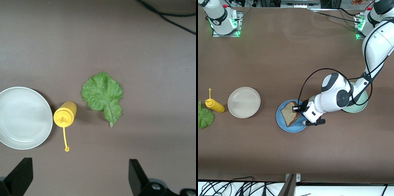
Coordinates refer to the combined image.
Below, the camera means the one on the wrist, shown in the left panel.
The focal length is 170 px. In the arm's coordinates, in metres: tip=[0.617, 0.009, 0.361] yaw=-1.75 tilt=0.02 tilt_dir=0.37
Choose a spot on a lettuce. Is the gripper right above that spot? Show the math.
Lettuce: pixel (102, 96)
Spot straight below the gripper: (89, 109)
Error right in the image ~ 0.042 m
Error up in the image ~ 0.044 m
Image right, in the arm's axes = (cos(yaw), sin(yaw)) = (cos(-1.75), sin(-1.75)) = (-0.178, -0.984)
Image up, in the arm's axes = (-sin(yaw), cos(yaw)) = (0.984, -0.178)
Move = error right * image right + error up * image up = 0.042 * (-0.178, -0.984) + 0.044 * (0.984, -0.178) = (0.036, -0.049) m
New position = tip + move = (0.617, 0.009) + (0.036, -0.049) = (0.653, -0.040) m
Length of the move = sqrt(0.036**2 + (-0.049)**2) = 0.061 m
Lined up (within 0.02 m)? 0.061 >= 0.02, so no
